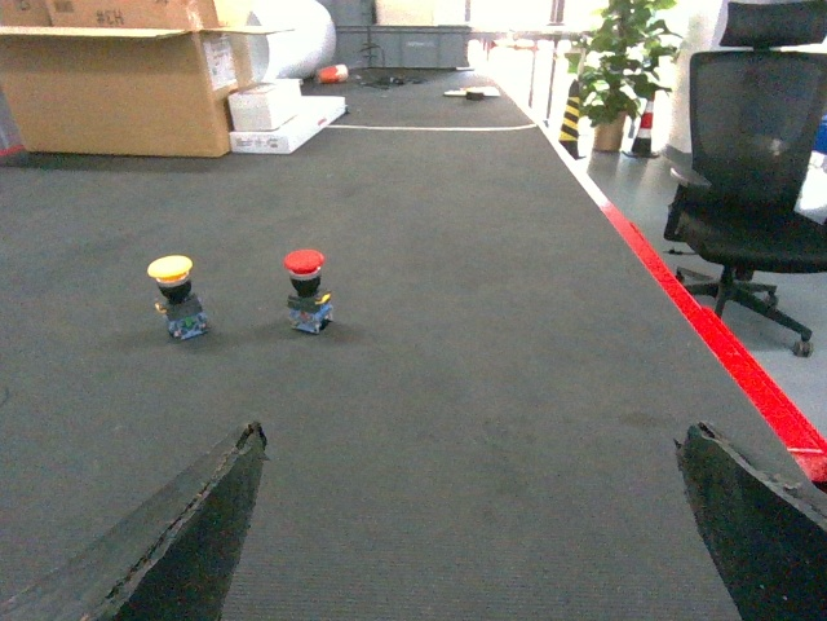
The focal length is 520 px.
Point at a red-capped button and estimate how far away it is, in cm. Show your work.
Location: (305, 261)
Edge pixels: (283, 261), (323, 261)
Size in pixels = 323 - 283 = 40 px
Actual size ≈ 4.0 cm
Depth = focal length * actual size / size in pixels = 520 * 4.0 / 40 = 52.0 cm
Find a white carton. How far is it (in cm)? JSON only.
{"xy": [319, 110], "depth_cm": 138.9}
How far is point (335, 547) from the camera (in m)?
0.325
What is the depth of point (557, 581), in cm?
30.8
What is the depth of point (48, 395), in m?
0.447
